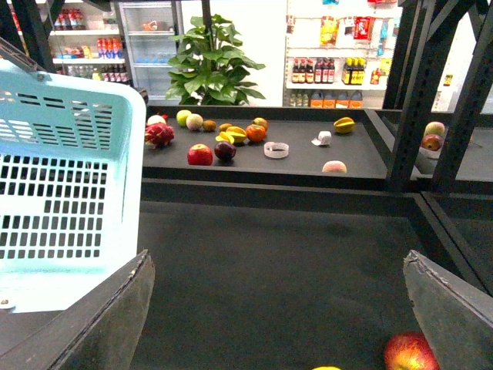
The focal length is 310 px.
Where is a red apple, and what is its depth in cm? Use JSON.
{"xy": [199, 156], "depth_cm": 109.3}
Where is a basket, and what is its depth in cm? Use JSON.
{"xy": [72, 130], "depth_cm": 45.9}
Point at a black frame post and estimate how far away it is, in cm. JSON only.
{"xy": [476, 86], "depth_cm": 70.2}
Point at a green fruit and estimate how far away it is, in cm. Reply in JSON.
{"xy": [182, 115], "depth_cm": 149.6}
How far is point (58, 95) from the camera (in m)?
0.387
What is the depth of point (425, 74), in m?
0.686
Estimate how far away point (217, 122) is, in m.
1.535
